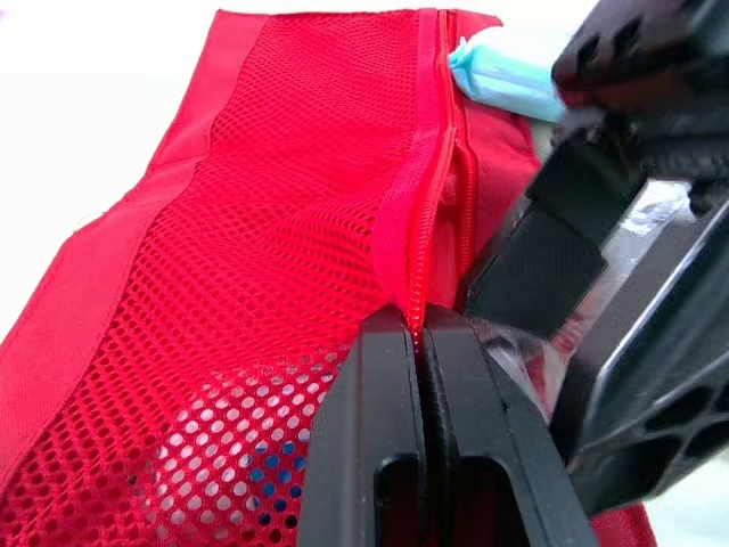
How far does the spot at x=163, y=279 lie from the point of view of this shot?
138 millimetres.
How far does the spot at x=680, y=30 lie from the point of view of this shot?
70 millimetres.
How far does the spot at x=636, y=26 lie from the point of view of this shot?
81 millimetres.
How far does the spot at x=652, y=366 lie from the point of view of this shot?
69 millimetres.
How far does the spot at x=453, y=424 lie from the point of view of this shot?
61 millimetres.
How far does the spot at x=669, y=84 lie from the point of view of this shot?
77 millimetres.
